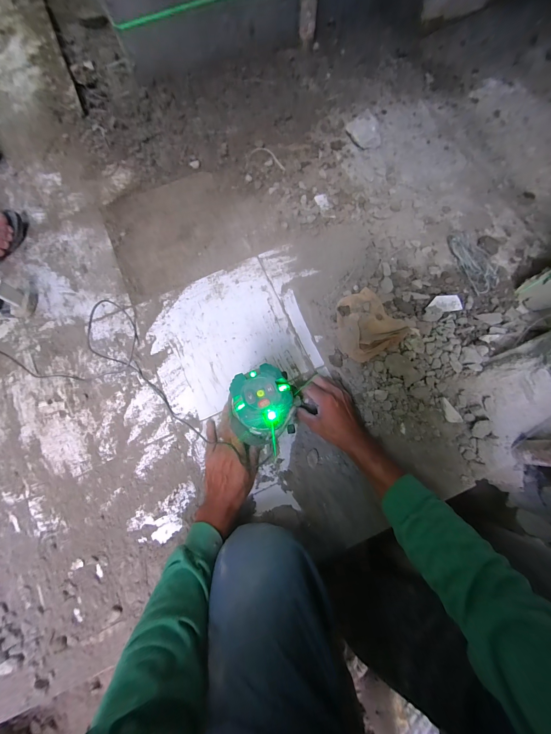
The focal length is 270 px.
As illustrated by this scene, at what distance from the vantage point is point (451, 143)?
74.3cm

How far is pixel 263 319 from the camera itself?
0.587 meters

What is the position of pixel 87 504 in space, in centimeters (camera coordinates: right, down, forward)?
(-35.9, 26.3, 51.1)

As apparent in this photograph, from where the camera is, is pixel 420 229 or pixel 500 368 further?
pixel 420 229

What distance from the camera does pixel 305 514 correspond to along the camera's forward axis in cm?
48.8

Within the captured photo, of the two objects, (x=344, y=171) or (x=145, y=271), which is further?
(x=344, y=171)

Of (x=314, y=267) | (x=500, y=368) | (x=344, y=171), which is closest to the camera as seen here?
(x=500, y=368)

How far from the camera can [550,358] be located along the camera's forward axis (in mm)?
428

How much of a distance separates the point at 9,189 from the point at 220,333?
2.482 ft

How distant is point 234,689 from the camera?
11.33 inches

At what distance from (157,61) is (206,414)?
104.3cm

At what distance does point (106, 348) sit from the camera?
0.585m

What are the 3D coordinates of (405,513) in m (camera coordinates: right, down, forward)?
(0.190, 0.213, 0.390)

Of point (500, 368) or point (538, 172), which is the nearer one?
point (500, 368)

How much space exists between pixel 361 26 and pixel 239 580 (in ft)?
5.148

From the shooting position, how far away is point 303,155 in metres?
0.736

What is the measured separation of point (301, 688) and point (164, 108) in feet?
4.225

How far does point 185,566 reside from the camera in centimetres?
37.0

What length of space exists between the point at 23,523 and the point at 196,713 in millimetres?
461

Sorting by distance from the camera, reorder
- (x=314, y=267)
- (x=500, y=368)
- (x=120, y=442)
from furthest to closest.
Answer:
(x=314, y=267), (x=120, y=442), (x=500, y=368)

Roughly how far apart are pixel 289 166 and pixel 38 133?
0.780m

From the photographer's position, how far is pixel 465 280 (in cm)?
60.1

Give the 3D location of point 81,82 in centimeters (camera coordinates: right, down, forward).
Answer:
(-65.3, -96.1, 90.2)
